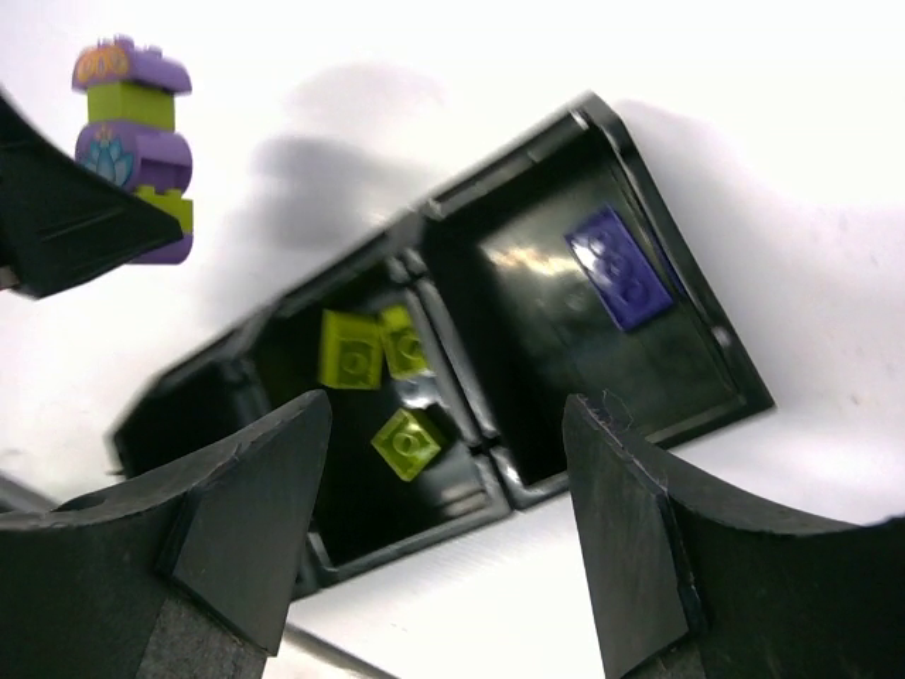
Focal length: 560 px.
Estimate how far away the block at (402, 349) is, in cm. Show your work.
Real size: about 4.6 cm
Endpoints: (389, 307), (410, 376)
Apparent size = sqrt((410 - 389)^2 + (376 - 307)^2) = 72 px
Depth = focal length * real size / apparent size = 560 * 4.6 / 72 = 35.8 cm
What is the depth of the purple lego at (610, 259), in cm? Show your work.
Real size: about 6.4 cm
Endpoints: (586, 222), (648, 318)
Apparent size = sqrt((648 - 586)^2 + (318 - 222)^2) = 114 px
Depth = focal length * real size / apparent size = 560 * 6.4 / 114 = 31.4 cm
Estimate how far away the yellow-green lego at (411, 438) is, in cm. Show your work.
Real size: about 3.6 cm
Endpoints: (388, 462), (429, 421)
Apparent size = sqrt((429 - 388)^2 + (462 - 421)^2) = 58 px
Depth = focal length * real size / apparent size = 560 * 3.6 / 58 = 34.8 cm
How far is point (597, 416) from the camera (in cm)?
12.4
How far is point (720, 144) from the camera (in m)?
0.296
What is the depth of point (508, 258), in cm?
33.9
